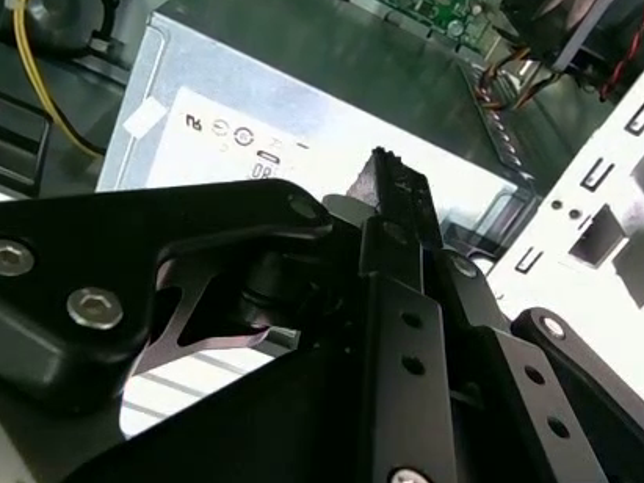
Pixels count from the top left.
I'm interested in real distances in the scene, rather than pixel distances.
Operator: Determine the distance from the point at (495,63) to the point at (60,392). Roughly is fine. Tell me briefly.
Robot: I'd say 26 cm.
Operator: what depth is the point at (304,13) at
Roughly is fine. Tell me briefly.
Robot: Looks like 27 cm.
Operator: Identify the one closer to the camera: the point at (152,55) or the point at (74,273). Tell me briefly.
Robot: The point at (74,273) is closer to the camera.
